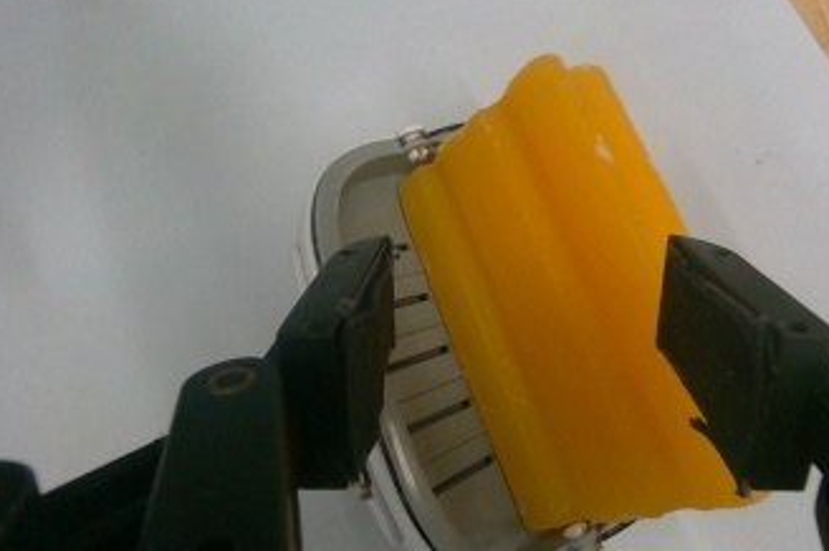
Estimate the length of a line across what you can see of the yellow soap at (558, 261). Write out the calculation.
Real size ≈ 11.4 cm
Opposite edges: (498, 103), (655, 514)
Size in the image = √((655 - 498)² + (514 - 103)²) = 440 px
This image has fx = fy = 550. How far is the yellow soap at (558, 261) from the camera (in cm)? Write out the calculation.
Distance = focal length × real size / size in the image = 550 × 11.4 / 440 = 14.2 cm
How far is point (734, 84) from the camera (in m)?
0.230
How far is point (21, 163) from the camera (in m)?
0.210
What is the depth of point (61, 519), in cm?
5.8
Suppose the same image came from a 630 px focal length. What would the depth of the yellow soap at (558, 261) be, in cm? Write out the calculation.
Distance = focal length × real size / size in the image = 630 × 11.4 / 440 = 16.3 cm
